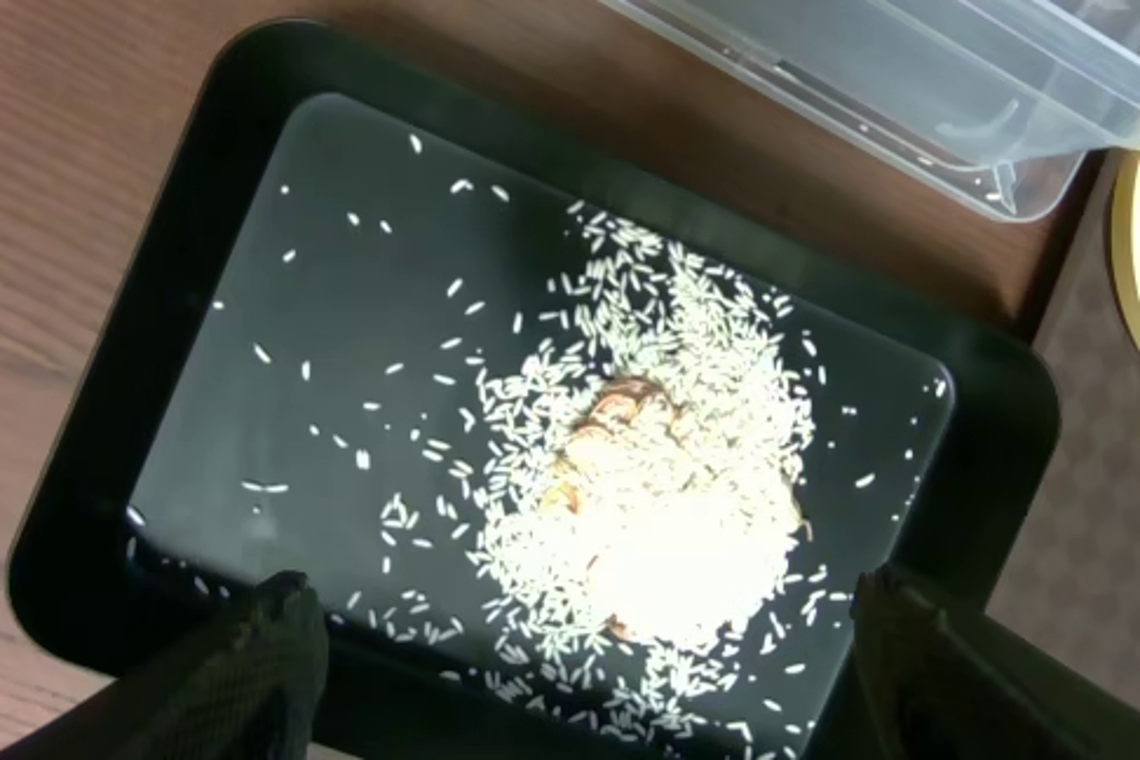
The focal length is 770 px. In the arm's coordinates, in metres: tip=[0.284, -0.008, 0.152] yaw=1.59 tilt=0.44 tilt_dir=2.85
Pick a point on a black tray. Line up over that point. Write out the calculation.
Black tray: pixel (313, 106)
Where the gripper would land: (510, 420)
Gap right in the picture: about -0.063 m
Gap up in the picture: about 0.100 m
Picture right, in the arm's axes = (cos(yaw), sin(yaw)) = (cos(1.59), sin(1.59)) = (-0.019, 1.000)
Picture up, in the arm's axes = (-sin(yaw), cos(yaw)) = (-1.000, -0.019)
Move = gap right * picture right + gap up * picture up = -0.063 * (-0.019, 1.000) + 0.100 * (-1.000, -0.019) = (-0.099, -0.065) m
Goal = tip + move = (0.284, -0.008) + (-0.099, -0.065) = (0.185, -0.073) m
Distance to move = sqrt((-0.099)^2 + (-0.065)^2) = 0.118 m
Lined up before the move (within 0.02 m)? 0.118 >= 0.02, so no
